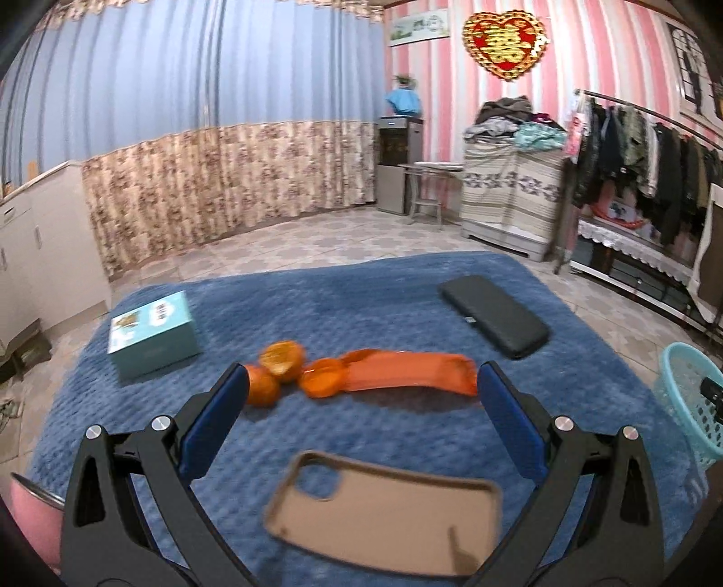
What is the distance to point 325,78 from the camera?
212.0 cm

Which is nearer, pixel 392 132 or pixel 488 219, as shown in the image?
pixel 488 219

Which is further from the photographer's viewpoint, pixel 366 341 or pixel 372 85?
pixel 372 85

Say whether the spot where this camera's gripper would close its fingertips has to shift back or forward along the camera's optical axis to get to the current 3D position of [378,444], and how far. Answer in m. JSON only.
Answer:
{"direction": "forward", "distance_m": 0.061}

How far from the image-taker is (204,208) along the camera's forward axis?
192.9 centimetres

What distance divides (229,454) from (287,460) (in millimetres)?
49

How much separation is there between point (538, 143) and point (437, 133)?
4.206 feet

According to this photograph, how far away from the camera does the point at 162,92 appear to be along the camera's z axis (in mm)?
1283

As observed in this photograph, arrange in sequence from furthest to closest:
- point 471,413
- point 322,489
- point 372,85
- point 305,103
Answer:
point 372,85 → point 305,103 → point 471,413 → point 322,489

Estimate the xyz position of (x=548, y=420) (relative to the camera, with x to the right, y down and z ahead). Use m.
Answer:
(0.057, 0.041, 0.064)

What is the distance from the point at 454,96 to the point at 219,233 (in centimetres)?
253.1

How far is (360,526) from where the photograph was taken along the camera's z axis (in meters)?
0.130

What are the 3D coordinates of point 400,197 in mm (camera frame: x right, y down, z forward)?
(398, -913, 2726)

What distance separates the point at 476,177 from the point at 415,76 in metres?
1.490

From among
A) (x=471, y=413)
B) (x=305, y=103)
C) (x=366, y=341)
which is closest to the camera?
(x=471, y=413)

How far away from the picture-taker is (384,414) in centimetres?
21.7

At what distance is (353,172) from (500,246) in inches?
66.07

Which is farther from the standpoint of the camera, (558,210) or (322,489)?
(558,210)

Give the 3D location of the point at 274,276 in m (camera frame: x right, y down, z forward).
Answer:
(-0.129, -0.017, 0.404)

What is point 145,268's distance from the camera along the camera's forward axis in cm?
167.9

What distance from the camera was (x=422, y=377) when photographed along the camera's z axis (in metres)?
0.221

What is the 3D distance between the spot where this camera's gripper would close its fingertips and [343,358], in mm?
138

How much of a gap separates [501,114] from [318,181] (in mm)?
1798

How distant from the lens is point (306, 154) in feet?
7.866

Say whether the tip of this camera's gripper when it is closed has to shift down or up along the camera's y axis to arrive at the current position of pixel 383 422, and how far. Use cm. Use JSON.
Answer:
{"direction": "down", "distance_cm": 7.6}

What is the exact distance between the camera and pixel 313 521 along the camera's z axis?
5.18 inches

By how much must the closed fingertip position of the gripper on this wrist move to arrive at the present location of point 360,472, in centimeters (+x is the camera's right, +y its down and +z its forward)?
(0.0, 9.8, 3.7)
